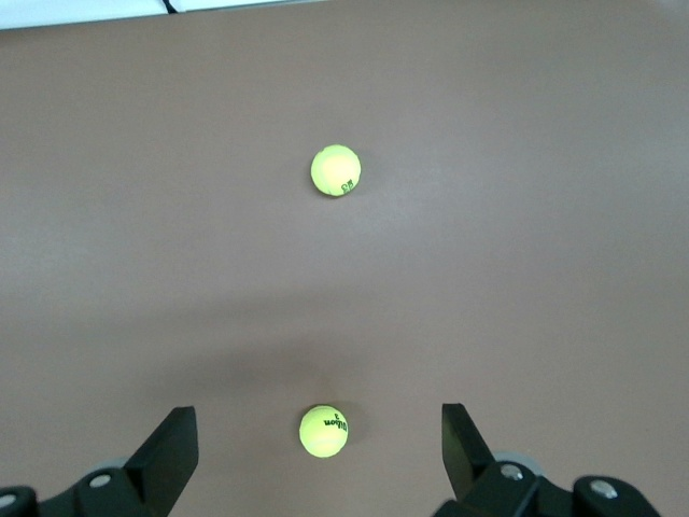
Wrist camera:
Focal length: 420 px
Vertical misalignment, gripper frame, to the tennis ball at (324,430): how much and which way?
[A] 0.211 m down [B] 0.211 m up
-> A
How far should I advance the hand so its fingertips are level with the tennis ball at (324,430)?
[A] 0.614 m [B] 1.021 m [C] 0.369 m [D] 1.697 m
-> C
